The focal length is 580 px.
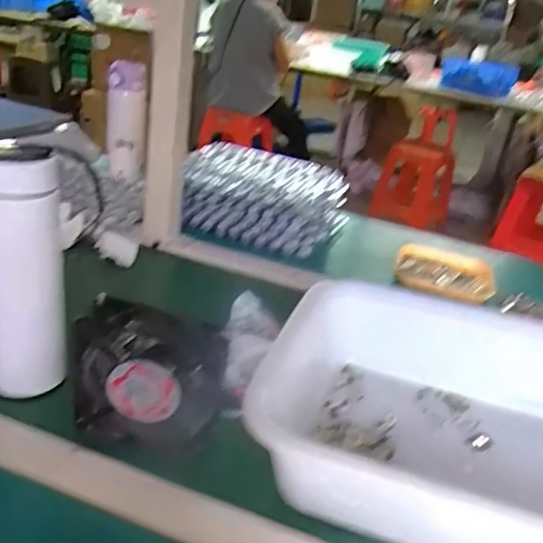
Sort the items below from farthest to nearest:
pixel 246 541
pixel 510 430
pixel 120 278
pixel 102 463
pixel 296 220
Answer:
pixel 296 220 > pixel 120 278 > pixel 510 430 > pixel 102 463 > pixel 246 541

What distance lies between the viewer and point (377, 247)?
3.681 feet

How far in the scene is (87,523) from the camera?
1.422ft

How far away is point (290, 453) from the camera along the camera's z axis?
415mm

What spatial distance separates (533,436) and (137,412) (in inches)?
15.22

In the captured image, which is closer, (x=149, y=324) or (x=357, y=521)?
(x=357, y=521)

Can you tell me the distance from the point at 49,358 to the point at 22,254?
0.350 feet

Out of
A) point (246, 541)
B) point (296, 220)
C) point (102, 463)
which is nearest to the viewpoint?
point (246, 541)

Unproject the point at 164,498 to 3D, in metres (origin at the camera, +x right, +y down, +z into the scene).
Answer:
(-0.082, 0.173, 0.439)

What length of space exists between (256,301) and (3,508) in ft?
1.035

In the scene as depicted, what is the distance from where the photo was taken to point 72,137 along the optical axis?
1089 millimetres

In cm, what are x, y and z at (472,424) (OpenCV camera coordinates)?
(20.4, 15.5, 58.5)

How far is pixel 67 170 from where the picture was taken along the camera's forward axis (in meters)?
1.050

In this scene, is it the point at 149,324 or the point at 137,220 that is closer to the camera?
the point at 149,324

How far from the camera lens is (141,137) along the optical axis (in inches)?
40.86

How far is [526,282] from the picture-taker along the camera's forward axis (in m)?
1.109

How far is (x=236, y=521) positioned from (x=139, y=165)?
2.595 ft

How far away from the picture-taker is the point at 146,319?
47.3cm

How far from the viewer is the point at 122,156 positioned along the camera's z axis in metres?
1.051

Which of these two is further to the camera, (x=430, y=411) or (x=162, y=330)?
(x=430, y=411)

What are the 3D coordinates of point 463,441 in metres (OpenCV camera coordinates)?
(0.190, 0.168, 0.571)

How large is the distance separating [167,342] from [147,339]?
1.6 centimetres
